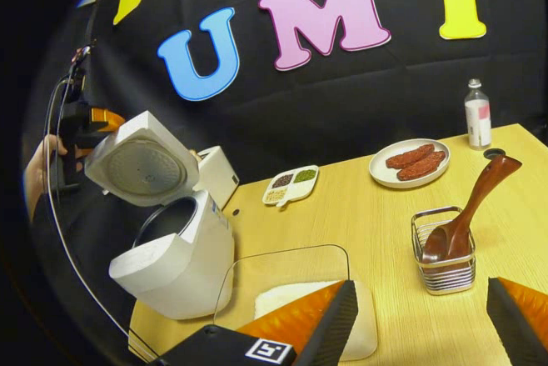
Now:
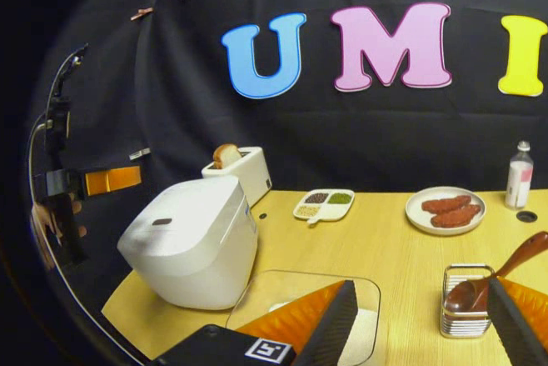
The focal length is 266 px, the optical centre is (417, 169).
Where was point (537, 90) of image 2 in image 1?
[481, 31]
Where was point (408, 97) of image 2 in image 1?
[351, 62]
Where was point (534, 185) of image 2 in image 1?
[496, 122]
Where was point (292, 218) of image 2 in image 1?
[263, 206]
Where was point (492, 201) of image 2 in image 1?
[456, 145]
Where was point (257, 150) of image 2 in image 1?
[216, 149]
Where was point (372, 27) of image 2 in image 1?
[301, 3]
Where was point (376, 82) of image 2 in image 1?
[315, 55]
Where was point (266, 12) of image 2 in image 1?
[194, 15]
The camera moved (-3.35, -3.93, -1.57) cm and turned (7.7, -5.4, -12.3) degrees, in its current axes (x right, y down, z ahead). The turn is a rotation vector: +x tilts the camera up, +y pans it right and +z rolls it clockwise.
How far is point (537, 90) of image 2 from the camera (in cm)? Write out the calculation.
In image 1: (481, 31)
Lens distortion: too large to triangulate
Depth ≈ 76.8 cm
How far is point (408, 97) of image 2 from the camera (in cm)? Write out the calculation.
In image 1: (351, 62)
Lens distortion: too large to triangulate
Depth ≈ 76.5 cm
